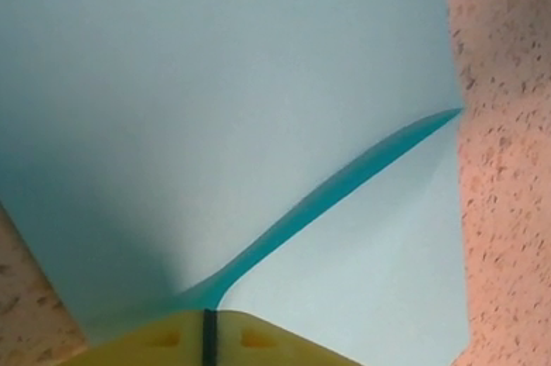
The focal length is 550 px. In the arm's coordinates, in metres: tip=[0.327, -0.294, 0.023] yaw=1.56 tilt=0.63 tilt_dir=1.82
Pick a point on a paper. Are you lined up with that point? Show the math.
Paper: pixel (175, 14)
Spot straight below the gripper: (177, 310)
Offset right in the picture ≈ 0.000 m
Offset up in the picture ≈ 0.054 m
Picture right, in the arm's axes = (cos(yaw), sin(yaw)) = (cos(1.56), sin(1.56)) = (0.011, 1.000)
Picture up, in the arm's axes = (-sin(yaw), cos(yaw)) = (-1.000, 0.011)
Move = offset right × picture right + offset up × picture up = 0.000 × (0.011, 1.000) + 0.054 × (-1.000, 0.011) = (-0.054, 0.001) m
Goal = tip + move = (0.327, -0.294) + (-0.054, 0.001) = (0.273, -0.293) m
Distance to move = √((-0.054)² + 0.001²) = 0.054 m
Lined up (within 0.02 m)? 0.054 ≥ 0.02, so no
